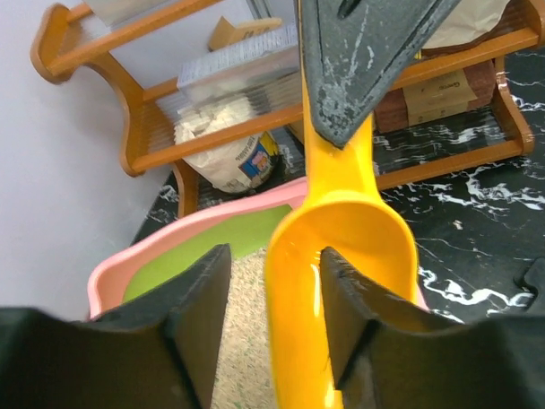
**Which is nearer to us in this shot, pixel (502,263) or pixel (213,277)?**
pixel (213,277)

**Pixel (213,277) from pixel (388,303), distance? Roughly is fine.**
approximately 54 mm

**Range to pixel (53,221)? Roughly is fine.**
approximately 491 mm

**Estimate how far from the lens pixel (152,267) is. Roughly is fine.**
approximately 467 mm

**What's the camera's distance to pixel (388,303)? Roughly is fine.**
approximately 86 mm

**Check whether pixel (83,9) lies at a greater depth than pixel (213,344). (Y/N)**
Y

